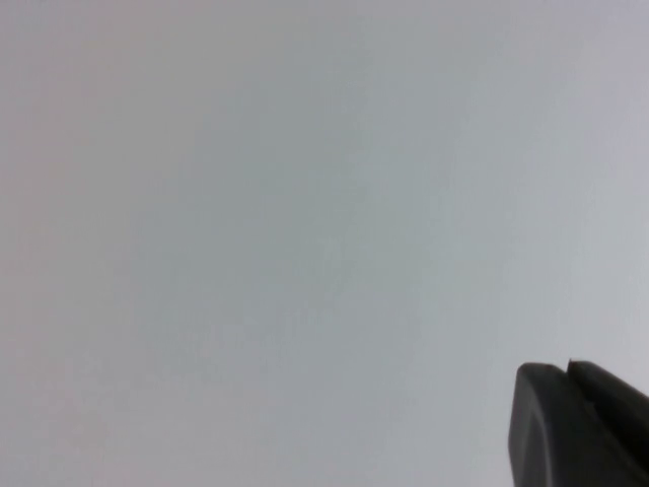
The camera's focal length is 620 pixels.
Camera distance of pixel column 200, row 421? 13 in.
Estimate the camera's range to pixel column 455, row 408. Roughly 14 in from the viewpoint.
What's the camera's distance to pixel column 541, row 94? Maybe 13 in.
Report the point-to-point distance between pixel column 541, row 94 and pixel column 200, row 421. About 10 in.
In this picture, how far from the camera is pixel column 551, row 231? Pixel column 551, row 231 sits about 13 in away.
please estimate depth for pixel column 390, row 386 It's 14 in away.
